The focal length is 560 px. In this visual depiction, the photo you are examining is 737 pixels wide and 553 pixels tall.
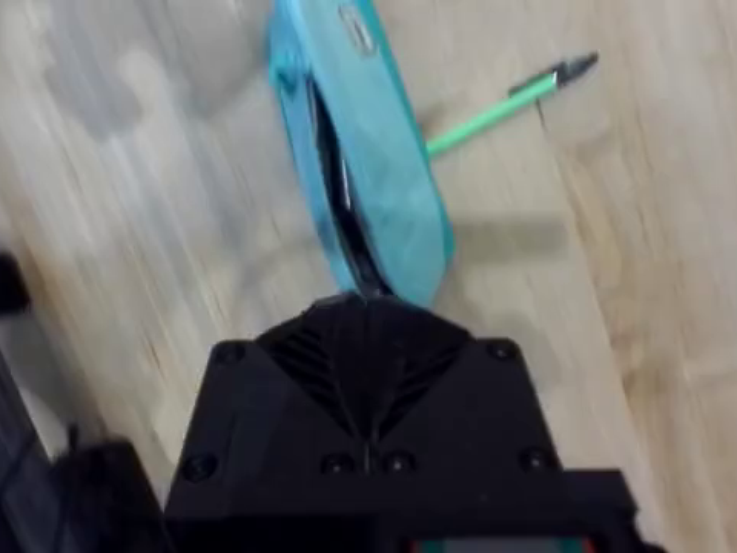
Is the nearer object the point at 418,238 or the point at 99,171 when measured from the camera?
the point at 418,238

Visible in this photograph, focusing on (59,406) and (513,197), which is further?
(59,406)

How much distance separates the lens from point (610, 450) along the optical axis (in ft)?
1.466

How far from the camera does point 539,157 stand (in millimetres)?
410

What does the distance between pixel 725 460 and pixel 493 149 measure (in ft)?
1.007

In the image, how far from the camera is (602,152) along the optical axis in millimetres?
409

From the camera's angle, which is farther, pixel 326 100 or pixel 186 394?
pixel 186 394

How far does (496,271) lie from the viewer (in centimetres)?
42.4

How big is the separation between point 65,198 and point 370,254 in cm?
25.0

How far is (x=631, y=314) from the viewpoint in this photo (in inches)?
16.85

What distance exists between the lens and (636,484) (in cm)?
45.2

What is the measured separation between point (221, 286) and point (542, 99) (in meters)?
0.274

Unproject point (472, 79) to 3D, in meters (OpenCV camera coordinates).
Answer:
(0.074, -0.142, 0.402)

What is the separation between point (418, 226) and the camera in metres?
0.348

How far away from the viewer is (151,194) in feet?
1.371

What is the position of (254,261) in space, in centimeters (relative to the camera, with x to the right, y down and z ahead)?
(-8.7, -1.1, 42.5)

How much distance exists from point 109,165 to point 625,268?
0.392 meters
